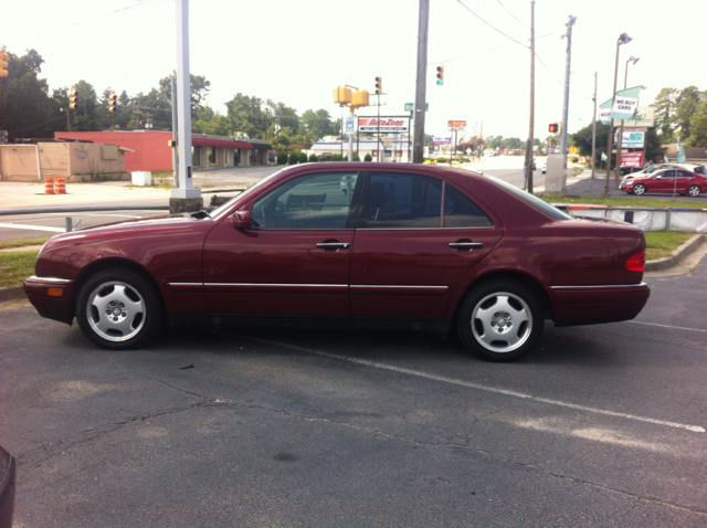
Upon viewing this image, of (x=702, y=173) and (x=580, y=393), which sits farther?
(x=702, y=173)

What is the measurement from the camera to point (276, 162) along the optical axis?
79.6 meters

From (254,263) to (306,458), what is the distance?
2117mm

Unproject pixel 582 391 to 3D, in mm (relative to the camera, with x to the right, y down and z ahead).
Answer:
(1721, 958, 4777)

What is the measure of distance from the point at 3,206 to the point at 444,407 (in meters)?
24.1

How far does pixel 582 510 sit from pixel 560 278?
250cm

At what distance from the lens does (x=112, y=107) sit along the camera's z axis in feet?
108

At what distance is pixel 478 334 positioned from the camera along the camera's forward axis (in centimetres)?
532

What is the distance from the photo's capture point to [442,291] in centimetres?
523

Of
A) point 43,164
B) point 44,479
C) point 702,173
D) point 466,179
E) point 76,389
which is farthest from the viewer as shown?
point 43,164

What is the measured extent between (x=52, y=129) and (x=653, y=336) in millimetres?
79583

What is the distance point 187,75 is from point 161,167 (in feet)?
158

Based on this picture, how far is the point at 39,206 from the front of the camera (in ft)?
78.2

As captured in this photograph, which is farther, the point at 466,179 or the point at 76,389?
the point at 466,179

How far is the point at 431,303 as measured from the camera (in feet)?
17.3

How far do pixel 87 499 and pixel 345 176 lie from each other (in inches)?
127

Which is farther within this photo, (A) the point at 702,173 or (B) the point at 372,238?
(A) the point at 702,173

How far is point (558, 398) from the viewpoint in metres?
4.61

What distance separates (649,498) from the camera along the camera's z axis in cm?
320

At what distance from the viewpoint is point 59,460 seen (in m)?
3.48

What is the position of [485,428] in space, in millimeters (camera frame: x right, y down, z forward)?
(836, 1039, 4031)

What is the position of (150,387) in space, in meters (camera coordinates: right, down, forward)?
(-1.47, 0.90, 4.62)

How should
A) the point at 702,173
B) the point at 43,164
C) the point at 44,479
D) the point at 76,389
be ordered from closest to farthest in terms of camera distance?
the point at 44,479
the point at 76,389
the point at 702,173
the point at 43,164
